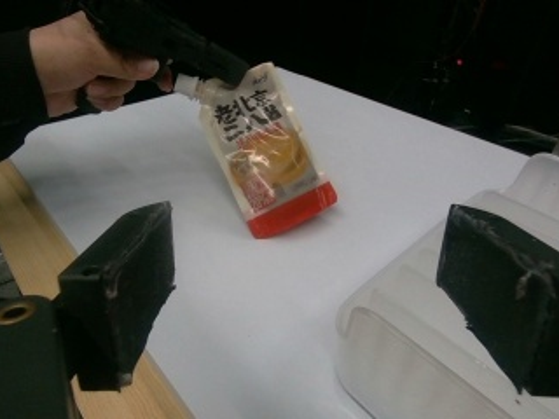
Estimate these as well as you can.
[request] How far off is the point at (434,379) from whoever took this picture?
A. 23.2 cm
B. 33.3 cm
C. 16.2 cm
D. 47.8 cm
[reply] C.
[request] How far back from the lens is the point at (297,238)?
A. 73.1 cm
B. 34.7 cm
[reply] B.
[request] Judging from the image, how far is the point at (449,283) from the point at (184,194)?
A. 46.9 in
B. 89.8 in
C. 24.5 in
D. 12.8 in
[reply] D.
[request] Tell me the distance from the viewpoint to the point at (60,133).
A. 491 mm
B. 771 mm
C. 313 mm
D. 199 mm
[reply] A.
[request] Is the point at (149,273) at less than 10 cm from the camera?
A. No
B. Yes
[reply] B.
